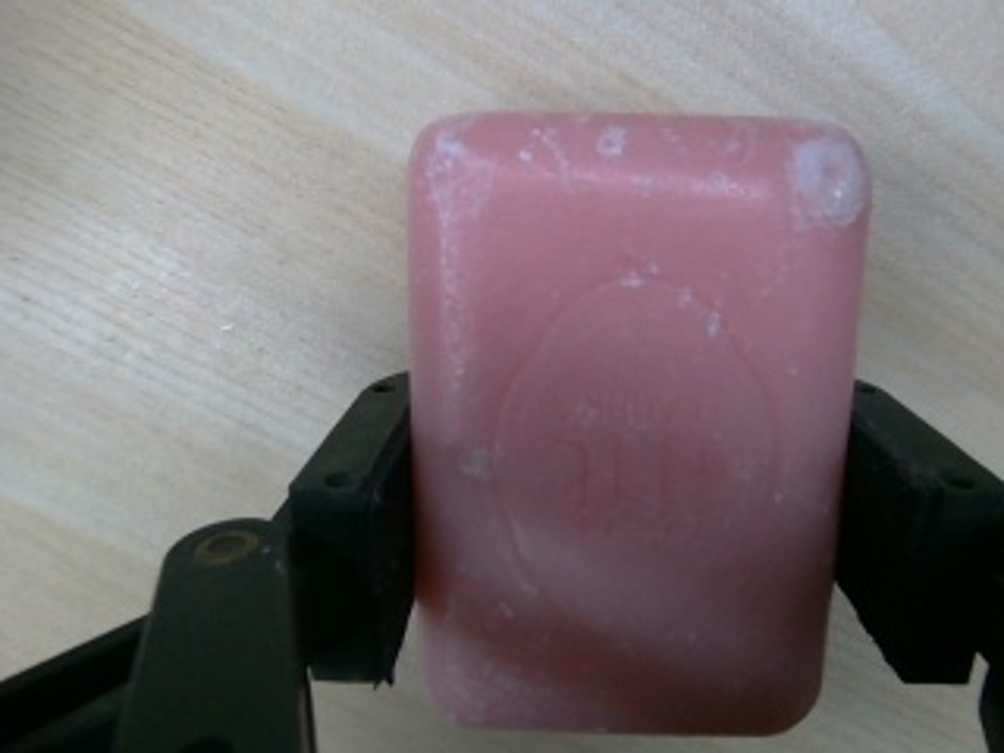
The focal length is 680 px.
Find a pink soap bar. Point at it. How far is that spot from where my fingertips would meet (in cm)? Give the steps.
Where the fingertips would meet: pixel (611, 415), depth ≈ 11.2 cm
Pink soap bar: pixel (638, 243), depth ≈ 6.8 cm
Ahead = object depth − fingertip depth = 6.8 − 11.2 = -4.4 cm
Right of the fingertips ≈ -0.1 cm
Down from the fingertips ≈ -2.0 cm
Straight-line distance = √(ahead² + right² + down²) = √((-4.4)² + (-0.1)² + (-2.0)²) = 4.8 cm
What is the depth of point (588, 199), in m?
0.068
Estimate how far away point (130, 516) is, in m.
0.118
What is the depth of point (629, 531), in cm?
7.5
